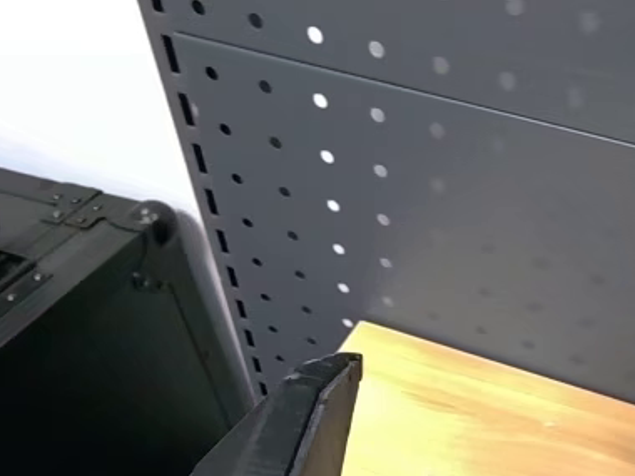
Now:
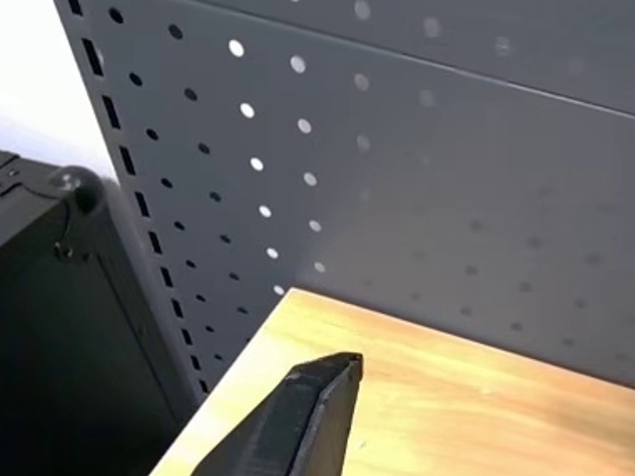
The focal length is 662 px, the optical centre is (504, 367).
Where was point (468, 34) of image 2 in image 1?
[540, 86]
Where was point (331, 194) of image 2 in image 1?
[401, 233]
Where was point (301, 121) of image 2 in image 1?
[377, 166]
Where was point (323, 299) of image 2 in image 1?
[391, 332]
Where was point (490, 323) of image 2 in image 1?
[552, 356]
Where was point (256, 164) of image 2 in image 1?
[333, 206]
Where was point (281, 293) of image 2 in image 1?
[350, 325]
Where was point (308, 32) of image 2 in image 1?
[386, 85]
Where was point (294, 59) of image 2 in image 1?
[374, 110]
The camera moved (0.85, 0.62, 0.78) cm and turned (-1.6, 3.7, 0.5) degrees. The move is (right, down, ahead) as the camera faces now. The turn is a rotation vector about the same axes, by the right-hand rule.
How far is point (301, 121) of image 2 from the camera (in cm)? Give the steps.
Same point in image 1: (377, 166)
Lens distortion: small
With the camera's turn undone = (377, 166) rotated by (1.6, -3.7, -0.5) degrees = (329, 144)
Disparity in x = 329 − 301 = 28 px
Pixels from centre = 329 − 504 = -175 px
Depth = (focal length × move right − pixels from centre × move ahead) / disparity = (662 × 0.85 − (-175) × 0.78) / 28 = (562.7 − (-136.5)) / 28 = 699.2 / 28 = 25.0 cm
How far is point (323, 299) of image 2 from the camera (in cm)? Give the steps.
Same point in image 1: (391, 332)
Lens distortion: small
With the camera's turn undone = (391, 332) rotated by (1.6, -3.7, -0.5) degrees = (346, 314)
Disparity in x = 346 − 323 = 23 px
Pixels from centre = 346 − 504 = -158 px
Depth = (focal length × move right − pixels from centre × move ahead) / disparity = (662 × 0.85 − (-158) × 0.78) / 23 = (562.7 − (-123.24)) / 23 = 685.94 / 23 = 29.8 cm
